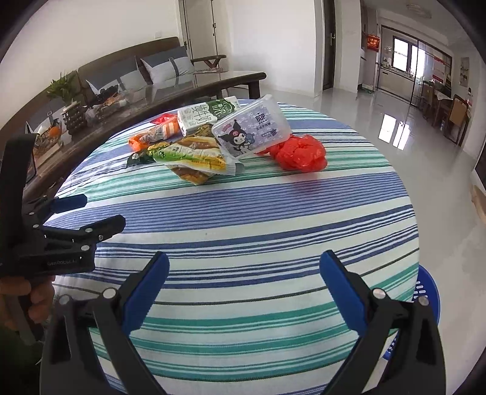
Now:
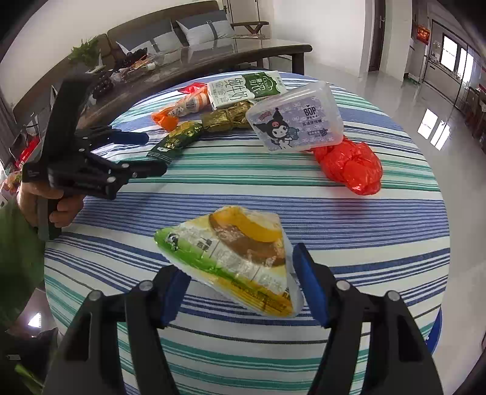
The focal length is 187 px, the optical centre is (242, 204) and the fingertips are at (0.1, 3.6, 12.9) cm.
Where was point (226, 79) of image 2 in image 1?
[192, 106]
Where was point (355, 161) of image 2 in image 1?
[302, 148]
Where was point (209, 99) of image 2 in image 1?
[179, 125]
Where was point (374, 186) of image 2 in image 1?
[321, 161]
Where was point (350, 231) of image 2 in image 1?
[310, 202]
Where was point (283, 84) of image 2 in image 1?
[240, 106]
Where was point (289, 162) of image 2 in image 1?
[250, 164]
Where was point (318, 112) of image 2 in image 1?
[266, 117]
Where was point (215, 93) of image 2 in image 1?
[184, 118]
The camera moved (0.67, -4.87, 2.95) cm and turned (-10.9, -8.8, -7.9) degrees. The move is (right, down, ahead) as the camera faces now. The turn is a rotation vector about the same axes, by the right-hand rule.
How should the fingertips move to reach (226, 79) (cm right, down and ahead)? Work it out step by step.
In image 1: (192, 106)
Lens distortion: too large to triangulate
Depth by eye ≈ 23.2 cm
Right of the camera ≈ -2.4 cm
Down from the camera ≈ -18.5 cm
Offset = (right, down, depth) − fingertips = (-2.4, -18.5, 23.2) − (0.1, 3.6, 12.9) = (-2.5, -22.1, 10.3) cm
Between the fingers? no
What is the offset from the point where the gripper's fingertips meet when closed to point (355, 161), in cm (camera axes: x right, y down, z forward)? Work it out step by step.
In image 1: (302, 148)
Lens distortion: large, but it mostly cancels out here
With the camera's turn undone = (302, 148) rotated by (10.9, 8.8, 7.9) degrees = (353, 113)
Disparity in y = 113 − 161 = -48 px
Pixels from centre = 113 − 204 = -91 px
Depth = (focal length × move down − pixels from centre × move ahead) / disparity = (187 × (-4.87) − (-91) × 2.95) / (-48) = (-910.69 − (-268.45)) / (-48) = -642.24 / (-48) = 13.4 cm
Right of the camera ≈ 9.6 cm
Down from the camera ≈ -3.6 cm
Offset = (right, down, depth) − fingertips = (9.6, -3.6, 13.4) − (0.1, 3.6, 12.9) = (9.5, -7.2, 0.5) cm
Between the fingers? no
